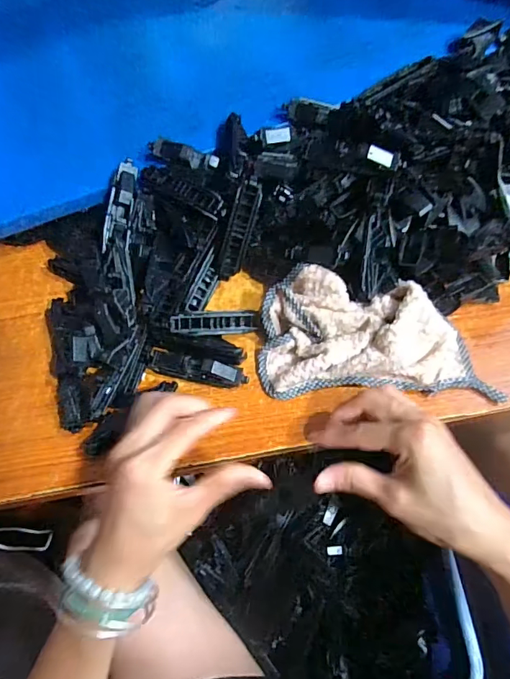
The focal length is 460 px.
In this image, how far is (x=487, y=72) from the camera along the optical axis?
1.353ft

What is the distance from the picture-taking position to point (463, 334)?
38.6 cm

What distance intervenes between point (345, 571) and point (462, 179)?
487 mm

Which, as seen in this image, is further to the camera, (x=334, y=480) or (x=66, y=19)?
(x=66, y=19)

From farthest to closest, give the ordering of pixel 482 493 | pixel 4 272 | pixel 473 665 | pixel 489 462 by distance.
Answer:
pixel 473 665
pixel 489 462
pixel 4 272
pixel 482 493

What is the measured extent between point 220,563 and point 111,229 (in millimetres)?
453

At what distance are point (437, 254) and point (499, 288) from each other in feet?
0.232

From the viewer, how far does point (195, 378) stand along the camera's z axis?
0.366 meters

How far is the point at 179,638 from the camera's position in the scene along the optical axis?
1.332ft

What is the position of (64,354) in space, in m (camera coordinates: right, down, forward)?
(-0.153, 0.013, 0.361)

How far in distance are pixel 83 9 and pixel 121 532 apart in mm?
585

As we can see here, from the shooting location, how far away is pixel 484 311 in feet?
1.288

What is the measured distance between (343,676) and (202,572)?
209 mm

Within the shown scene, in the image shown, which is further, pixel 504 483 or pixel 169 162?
pixel 504 483

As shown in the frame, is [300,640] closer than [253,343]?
No

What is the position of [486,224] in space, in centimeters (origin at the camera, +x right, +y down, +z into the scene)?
(19.9, -9.8, 40.2)

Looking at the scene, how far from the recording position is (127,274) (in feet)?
1.234

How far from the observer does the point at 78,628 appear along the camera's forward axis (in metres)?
0.268

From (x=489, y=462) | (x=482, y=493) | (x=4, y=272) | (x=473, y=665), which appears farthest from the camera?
(x=473, y=665)

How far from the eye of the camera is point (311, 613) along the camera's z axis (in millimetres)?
562

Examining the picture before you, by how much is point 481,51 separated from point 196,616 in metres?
0.591

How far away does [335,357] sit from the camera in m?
0.350

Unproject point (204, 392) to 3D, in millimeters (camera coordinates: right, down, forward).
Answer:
(-41, 44, 367)
